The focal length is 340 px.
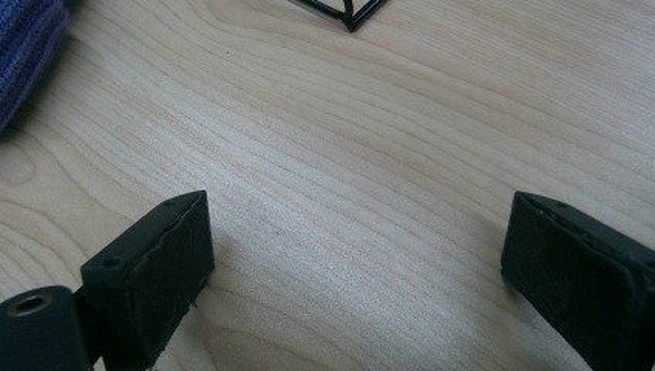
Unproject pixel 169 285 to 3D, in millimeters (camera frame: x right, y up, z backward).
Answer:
(-31, -20, -66)

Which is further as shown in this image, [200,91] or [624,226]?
[200,91]

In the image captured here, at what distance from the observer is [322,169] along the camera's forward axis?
112mm

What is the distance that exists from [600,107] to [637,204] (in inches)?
1.52

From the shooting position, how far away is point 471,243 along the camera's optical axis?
101 mm

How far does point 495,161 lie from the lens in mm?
113

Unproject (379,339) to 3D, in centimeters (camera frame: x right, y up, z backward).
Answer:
(1.4, -4.1, -9.0)

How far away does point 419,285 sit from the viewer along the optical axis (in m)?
0.095

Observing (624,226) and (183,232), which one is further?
(624,226)

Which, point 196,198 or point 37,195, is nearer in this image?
point 196,198

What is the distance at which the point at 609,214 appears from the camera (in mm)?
104

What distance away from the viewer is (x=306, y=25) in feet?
0.468

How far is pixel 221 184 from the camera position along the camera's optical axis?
0.361 feet

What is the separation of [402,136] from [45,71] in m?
0.143

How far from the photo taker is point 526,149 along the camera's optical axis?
0.115 meters

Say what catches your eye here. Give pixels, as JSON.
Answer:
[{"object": "rack", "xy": [340, 13]}]

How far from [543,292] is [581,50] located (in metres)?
0.114

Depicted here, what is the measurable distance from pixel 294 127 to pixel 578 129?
10.1 cm
